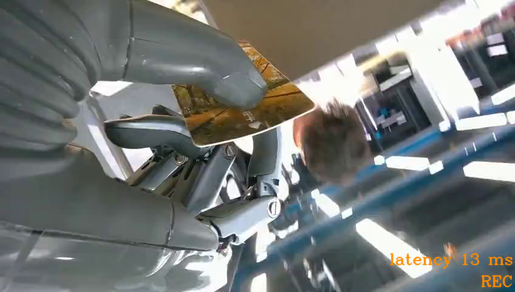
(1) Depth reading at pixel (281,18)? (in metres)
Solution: 0.326
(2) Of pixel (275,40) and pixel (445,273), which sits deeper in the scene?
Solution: pixel (445,273)
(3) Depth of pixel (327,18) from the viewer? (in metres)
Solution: 0.312
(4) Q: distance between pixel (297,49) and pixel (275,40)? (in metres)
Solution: 0.031
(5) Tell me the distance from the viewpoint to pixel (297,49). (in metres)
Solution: 0.306
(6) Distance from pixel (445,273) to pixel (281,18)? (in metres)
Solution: 2.568
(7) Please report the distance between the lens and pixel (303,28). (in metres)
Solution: 0.315
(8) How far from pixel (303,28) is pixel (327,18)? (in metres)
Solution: 0.031
